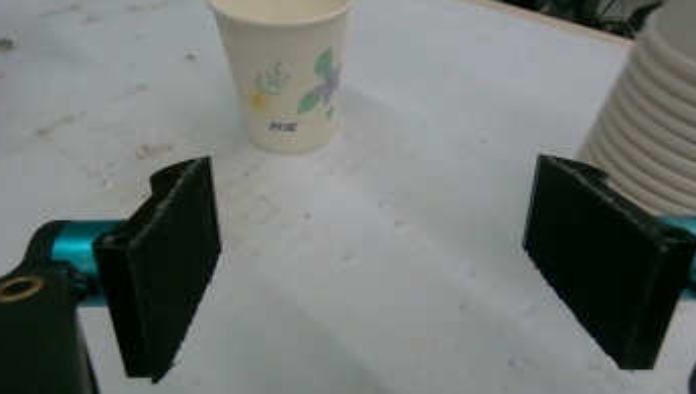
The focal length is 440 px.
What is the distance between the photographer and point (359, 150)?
0.257 metres

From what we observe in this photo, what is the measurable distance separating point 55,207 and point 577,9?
1736 mm

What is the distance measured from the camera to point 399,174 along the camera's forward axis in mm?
243

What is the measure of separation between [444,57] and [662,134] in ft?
0.712

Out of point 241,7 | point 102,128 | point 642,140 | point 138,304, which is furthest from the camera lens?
point 102,128

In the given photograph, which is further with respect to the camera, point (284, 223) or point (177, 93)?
point (177, 93)

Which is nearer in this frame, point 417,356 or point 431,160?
point 417,356

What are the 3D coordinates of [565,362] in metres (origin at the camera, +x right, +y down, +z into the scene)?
(0.083, 0.063, 0.167)

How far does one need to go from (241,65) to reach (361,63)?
139mm

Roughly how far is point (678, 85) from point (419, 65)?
21.2 cm

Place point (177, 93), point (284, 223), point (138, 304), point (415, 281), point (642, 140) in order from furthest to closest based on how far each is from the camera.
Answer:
point (177, 93)
point (284, 223)
point (415, 281)
point (642, 140)
point (138, 304)

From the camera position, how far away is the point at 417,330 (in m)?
0.175

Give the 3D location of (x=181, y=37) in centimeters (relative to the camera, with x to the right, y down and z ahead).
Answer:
(-13.8, -13.2, 36.1)

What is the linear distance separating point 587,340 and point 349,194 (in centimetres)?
12.4

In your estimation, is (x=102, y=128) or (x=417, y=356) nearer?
(x=417, y=356)

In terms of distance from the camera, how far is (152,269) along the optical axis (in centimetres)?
7.3

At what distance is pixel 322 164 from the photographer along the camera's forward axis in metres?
0.247

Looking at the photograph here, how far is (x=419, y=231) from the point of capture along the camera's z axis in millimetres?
213

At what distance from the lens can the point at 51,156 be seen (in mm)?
247

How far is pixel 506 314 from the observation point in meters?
0.182

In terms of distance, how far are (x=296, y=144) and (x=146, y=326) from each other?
0.603 feet

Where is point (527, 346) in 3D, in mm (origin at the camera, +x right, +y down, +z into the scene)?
(70, 59, 172)

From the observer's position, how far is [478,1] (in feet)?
1.408
